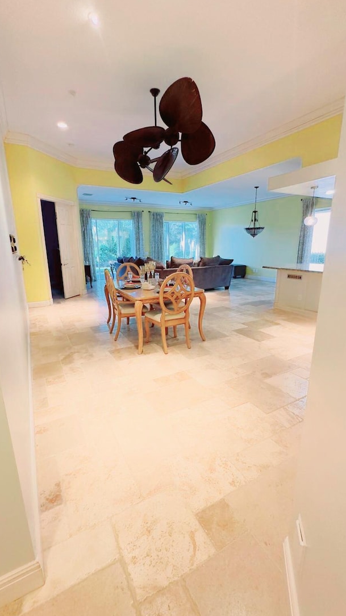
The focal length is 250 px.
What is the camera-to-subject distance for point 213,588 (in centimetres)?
97

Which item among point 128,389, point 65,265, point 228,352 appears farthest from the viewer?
point 65,265

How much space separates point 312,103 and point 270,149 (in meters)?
1.02

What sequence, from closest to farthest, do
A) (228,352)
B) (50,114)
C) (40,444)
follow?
(40,444) → (228,352) → (50,114)

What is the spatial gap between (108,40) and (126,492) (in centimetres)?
364

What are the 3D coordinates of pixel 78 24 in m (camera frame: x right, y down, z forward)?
(-0.82, -2.46, 2.16)

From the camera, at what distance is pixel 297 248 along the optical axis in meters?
7.40

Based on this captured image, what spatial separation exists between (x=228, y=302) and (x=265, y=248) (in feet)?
13.1

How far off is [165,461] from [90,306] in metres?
4.31

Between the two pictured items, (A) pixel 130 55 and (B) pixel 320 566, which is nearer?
(B) pixel 320 566

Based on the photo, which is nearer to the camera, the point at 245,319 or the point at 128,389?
the point at 128,389

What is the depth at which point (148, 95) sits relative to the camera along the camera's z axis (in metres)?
3.24

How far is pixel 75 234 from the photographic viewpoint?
5.94 meters

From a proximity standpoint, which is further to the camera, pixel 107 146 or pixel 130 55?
pixel 107 146

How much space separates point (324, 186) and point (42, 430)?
16.9 feet

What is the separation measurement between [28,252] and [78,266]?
4.79 feet

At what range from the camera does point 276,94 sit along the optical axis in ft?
10.7

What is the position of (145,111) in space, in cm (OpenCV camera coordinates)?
(-40, -286, 364)

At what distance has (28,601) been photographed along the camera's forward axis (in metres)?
0.93

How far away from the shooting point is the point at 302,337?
141 inches

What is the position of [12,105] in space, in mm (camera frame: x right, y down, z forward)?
(-2231, -2811, 3455)

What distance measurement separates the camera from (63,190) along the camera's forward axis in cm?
544

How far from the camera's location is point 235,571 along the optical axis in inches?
40.1
